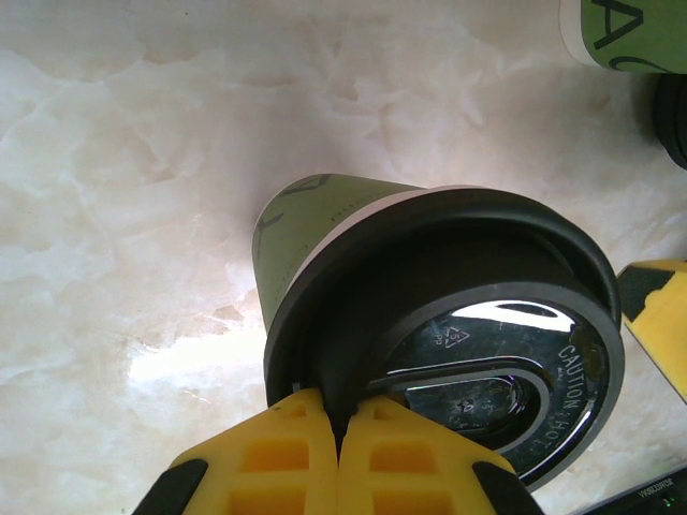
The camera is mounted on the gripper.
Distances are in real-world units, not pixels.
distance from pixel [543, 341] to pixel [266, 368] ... 59 millimetres
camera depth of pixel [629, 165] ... 259 millimetres
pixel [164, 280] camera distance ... 188 millimetres
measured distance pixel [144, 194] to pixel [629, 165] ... 276 millimetres
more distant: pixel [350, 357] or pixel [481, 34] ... Pixel [481, 34]
